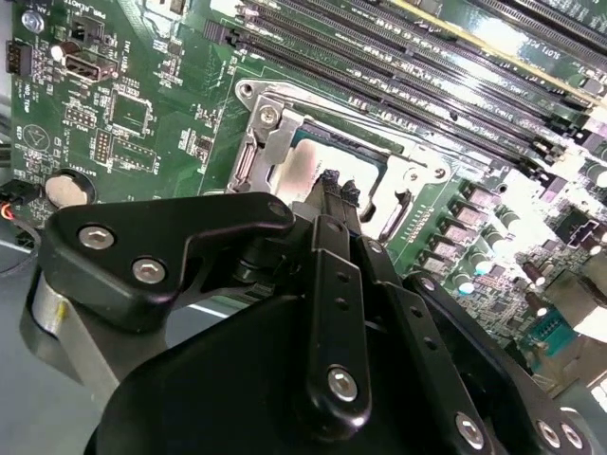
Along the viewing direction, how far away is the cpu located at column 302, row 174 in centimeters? about 16.9 centimetres
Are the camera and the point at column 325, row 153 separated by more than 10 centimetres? yes
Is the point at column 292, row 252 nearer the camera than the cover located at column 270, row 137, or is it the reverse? the point at column 292, row 252
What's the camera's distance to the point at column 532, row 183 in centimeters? about 17.4 centimetres
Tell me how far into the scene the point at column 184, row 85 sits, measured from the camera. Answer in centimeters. about 15.9 centimetres
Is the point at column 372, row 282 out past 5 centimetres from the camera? yes
